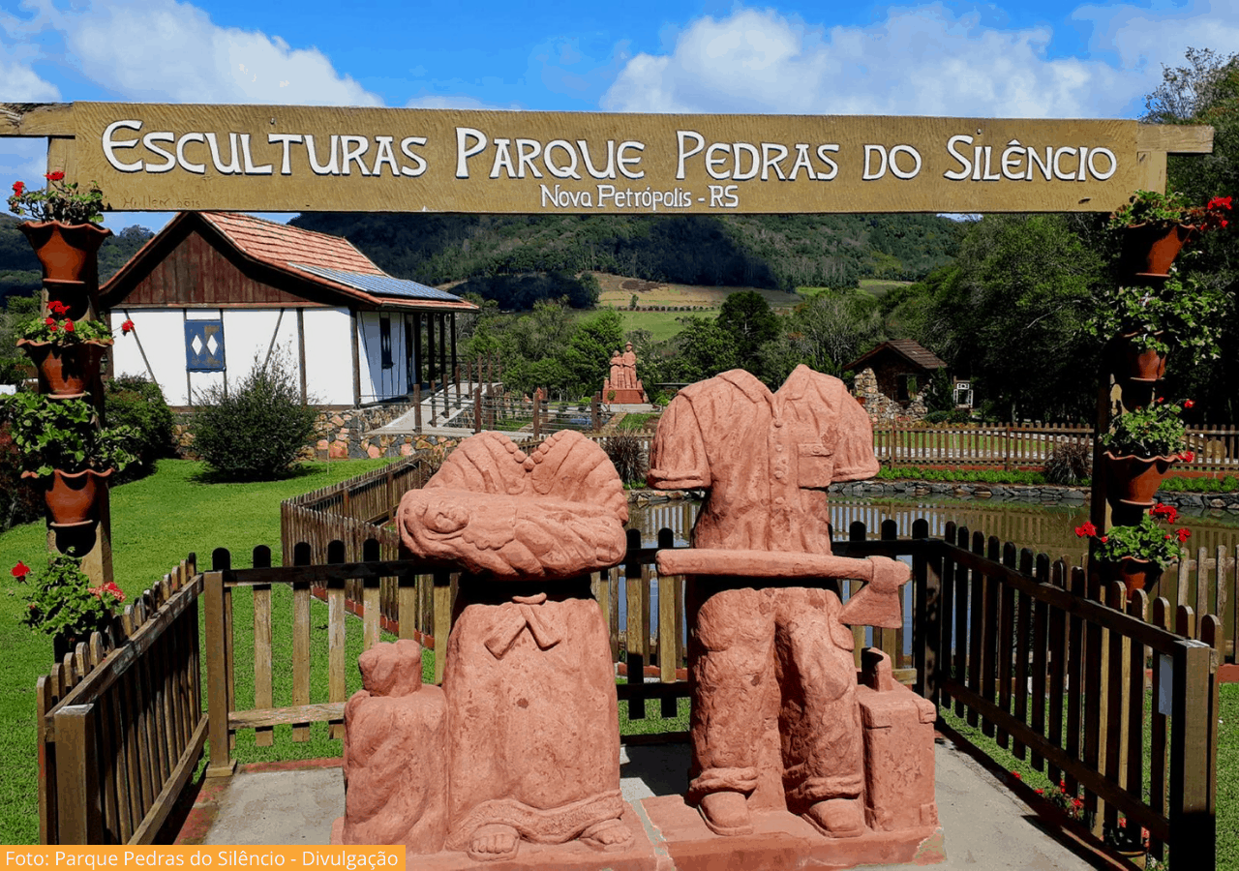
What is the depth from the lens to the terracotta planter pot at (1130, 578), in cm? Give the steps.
Edge pixels: (1099, 572), (1162, 572)
True size across the line of sight: about 36.2 cm
Size in the image = 1162 - 1099 = 63 px
Focal length: about 940 px
Distance = focal length * true size / size in the image = 940 * 36.2 / 63 = 540.1 cm
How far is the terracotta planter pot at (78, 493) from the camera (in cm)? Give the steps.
Edge pixels: (53, 471), (112, 471)
True size across the line of sight: about 29.0 cm
Size in the image = 112 - 53 = 59 px
Distance = focal length * true size / size in the image = 940 * 29.0 / 59 = 462.0 cm
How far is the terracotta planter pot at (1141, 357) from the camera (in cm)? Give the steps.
Edge pixels: (1132, 334), (1132, 379)
True size across the line of sight: about 26.1 cm
Size in the image = 379 - 334 = 45 px
Distance = focal length * true size / size in the image = 940 * 26.1 / 45 = 545.2 cm
